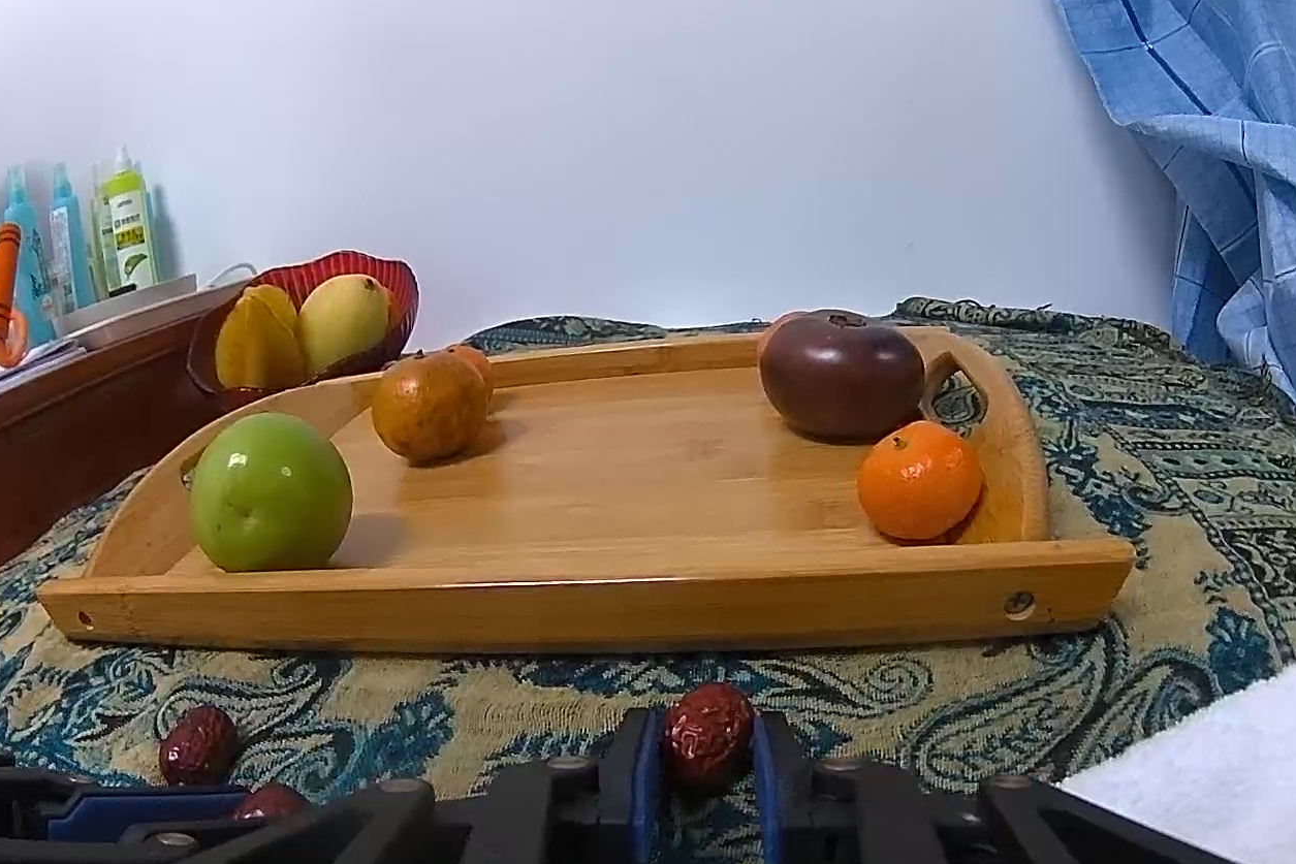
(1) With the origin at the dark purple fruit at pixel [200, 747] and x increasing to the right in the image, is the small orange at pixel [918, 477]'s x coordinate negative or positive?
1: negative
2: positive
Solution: 2: positive
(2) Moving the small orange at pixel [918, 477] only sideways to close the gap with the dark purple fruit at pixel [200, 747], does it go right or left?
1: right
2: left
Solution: 2: left
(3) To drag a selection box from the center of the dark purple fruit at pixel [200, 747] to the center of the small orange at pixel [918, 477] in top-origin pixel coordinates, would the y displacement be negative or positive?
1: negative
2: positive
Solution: 1: negative
